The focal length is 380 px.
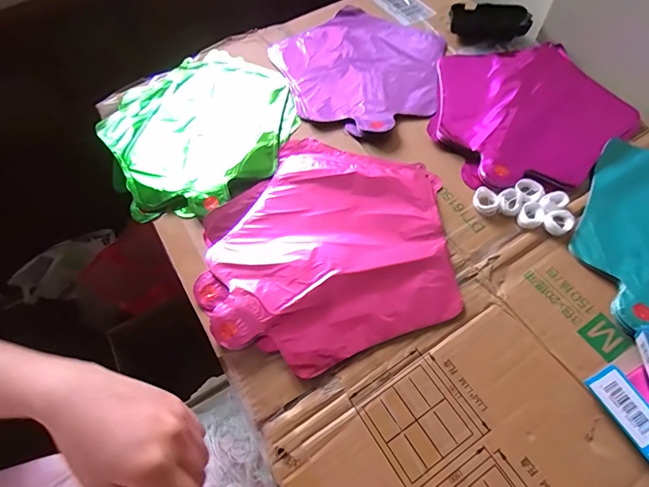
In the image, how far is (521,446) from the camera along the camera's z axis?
299 mm

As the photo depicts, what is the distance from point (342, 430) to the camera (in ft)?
1.031

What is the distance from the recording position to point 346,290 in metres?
0.361

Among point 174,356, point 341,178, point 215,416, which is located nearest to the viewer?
point 341,178

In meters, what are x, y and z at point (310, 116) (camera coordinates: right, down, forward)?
(-0.018, -0.161, 0.485)

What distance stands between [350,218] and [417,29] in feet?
1.214

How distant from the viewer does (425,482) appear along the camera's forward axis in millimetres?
293

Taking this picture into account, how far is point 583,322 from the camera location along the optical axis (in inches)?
13.56

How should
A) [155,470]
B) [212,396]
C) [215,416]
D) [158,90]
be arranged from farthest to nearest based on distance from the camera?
[212,396]
[158,90]
[215,416]
[155,470]

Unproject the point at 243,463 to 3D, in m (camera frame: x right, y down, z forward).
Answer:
(-0.090, 0.242, 0.423)

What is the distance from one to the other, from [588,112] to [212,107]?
48.0 cm

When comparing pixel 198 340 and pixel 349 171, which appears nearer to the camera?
pixel 349 171

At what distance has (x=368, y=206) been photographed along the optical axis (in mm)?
410

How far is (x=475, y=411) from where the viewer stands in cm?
31.4

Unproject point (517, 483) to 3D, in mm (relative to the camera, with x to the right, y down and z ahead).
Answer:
(145, 181, 289)

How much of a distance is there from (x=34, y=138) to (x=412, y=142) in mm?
574

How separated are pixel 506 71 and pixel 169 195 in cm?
46.4

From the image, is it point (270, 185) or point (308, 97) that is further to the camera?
point (308, 97)

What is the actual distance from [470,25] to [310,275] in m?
0.464

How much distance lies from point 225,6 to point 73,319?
834mm

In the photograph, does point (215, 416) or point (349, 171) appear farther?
point (215, 416)

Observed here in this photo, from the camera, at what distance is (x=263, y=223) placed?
41.3cm

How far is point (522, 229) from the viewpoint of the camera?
39.6cm
